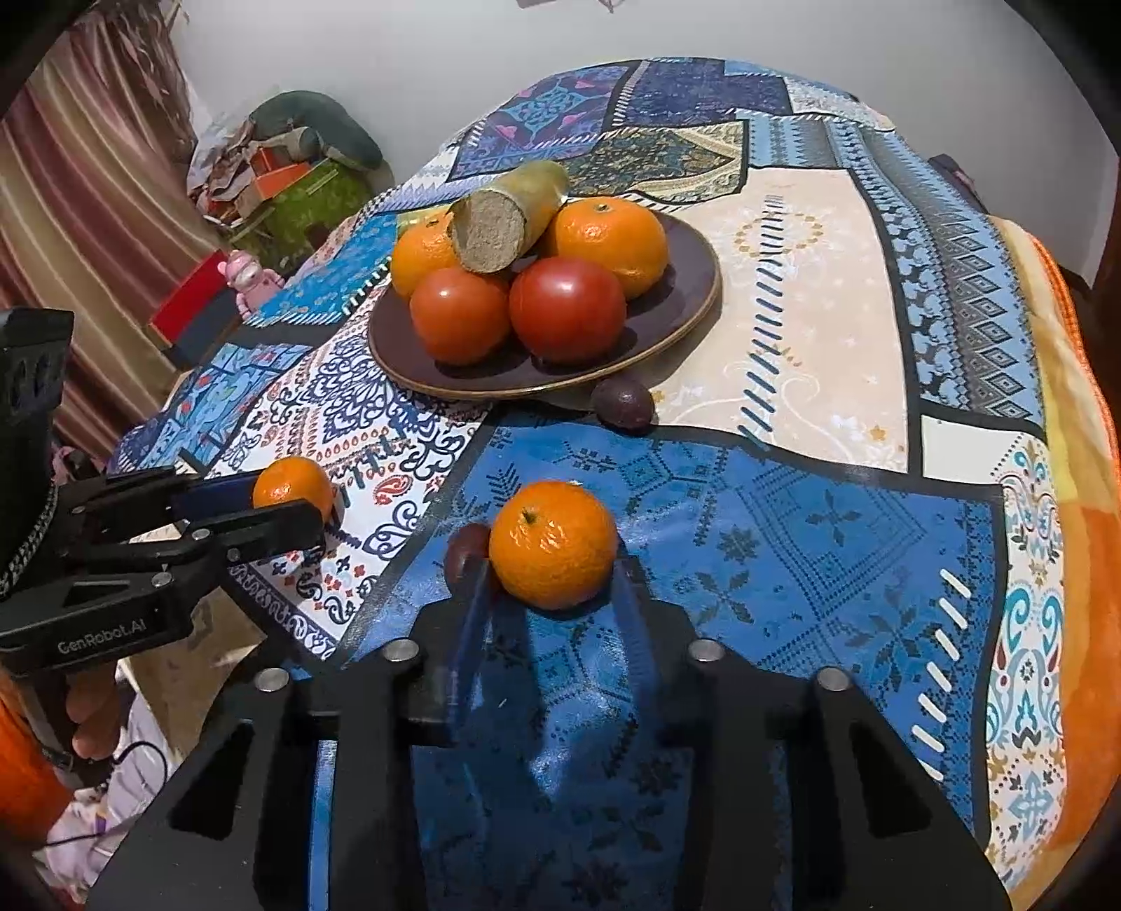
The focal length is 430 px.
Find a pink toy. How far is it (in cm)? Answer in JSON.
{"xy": [254, 282], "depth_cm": 78.4}
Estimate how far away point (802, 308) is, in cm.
16.4
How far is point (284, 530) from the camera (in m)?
0.132
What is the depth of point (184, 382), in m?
0.327
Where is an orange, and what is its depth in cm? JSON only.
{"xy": [554, 539], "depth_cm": 10.7}
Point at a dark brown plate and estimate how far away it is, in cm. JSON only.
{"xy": [659, 317], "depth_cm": 18.3}
